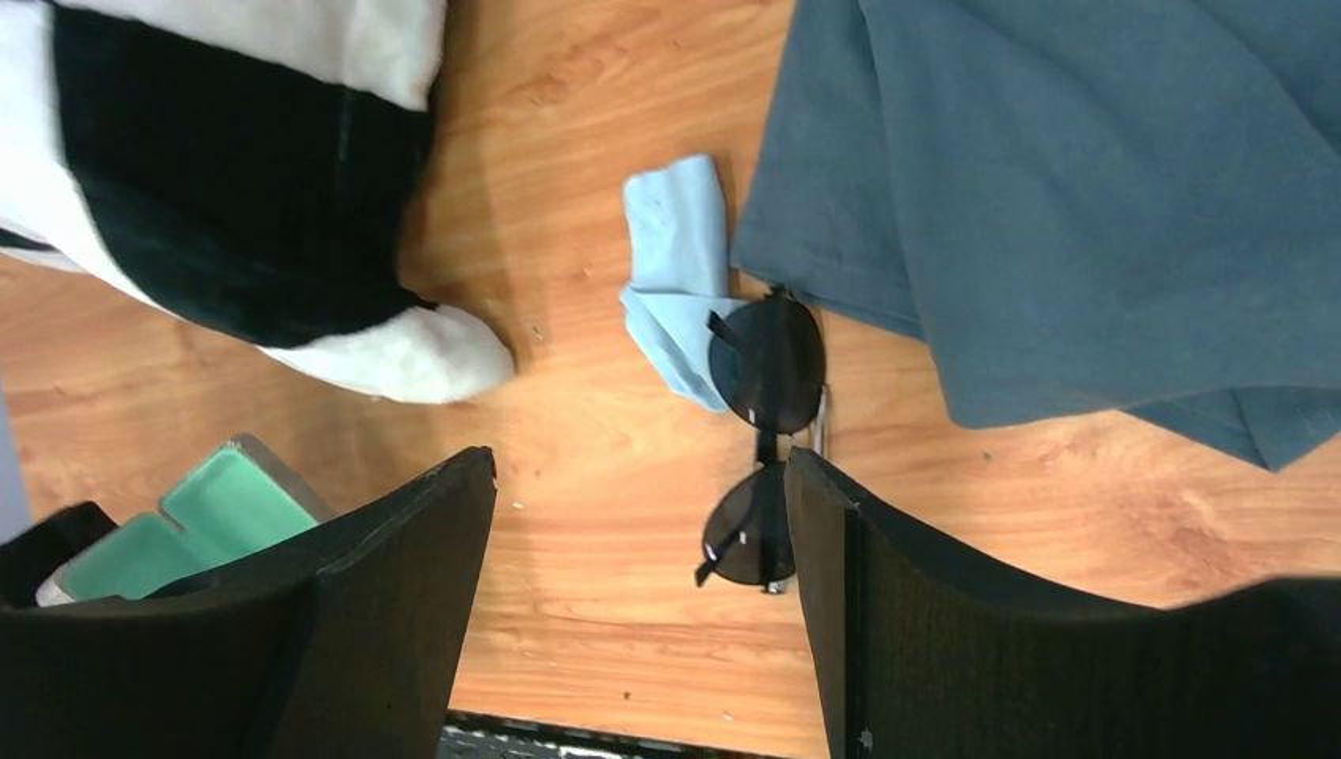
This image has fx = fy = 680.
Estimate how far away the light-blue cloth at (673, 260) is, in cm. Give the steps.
True size ≈ 11.3 cm
Edge pixels: (657, 170), (699, 402)
Apparent size = √((699 − 657)² + (402 − 170)²) = 236 px
Depth = focal length × true size / apparent size = 680 × 11.3 / 236 = 32.6 cm
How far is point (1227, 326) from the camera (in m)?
0.204
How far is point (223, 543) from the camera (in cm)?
35.7
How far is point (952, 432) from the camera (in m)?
0.290
